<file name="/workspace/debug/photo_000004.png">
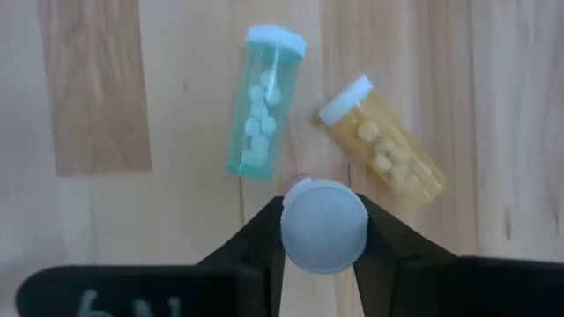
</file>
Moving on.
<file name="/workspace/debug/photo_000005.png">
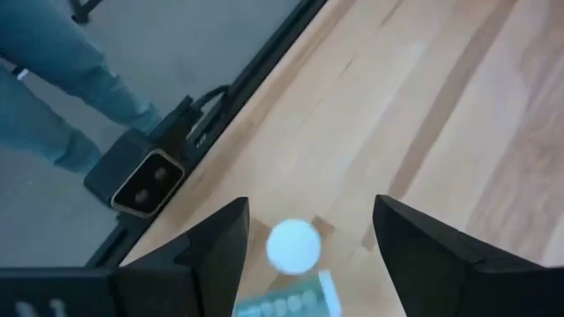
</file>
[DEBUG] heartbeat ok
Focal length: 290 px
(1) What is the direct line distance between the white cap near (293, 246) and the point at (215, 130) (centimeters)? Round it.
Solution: 13
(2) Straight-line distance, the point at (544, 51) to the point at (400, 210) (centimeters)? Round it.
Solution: 24
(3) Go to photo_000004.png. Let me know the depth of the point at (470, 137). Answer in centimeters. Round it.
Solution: 15
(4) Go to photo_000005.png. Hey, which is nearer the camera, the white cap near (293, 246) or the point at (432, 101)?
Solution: white cap near (293, 246)
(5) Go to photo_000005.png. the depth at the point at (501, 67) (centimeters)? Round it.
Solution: 23
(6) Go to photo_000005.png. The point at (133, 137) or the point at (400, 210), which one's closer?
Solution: point at (400, 210)
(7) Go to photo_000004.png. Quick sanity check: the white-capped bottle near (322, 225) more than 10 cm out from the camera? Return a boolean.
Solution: False
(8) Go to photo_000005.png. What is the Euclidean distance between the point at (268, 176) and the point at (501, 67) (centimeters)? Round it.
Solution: 21
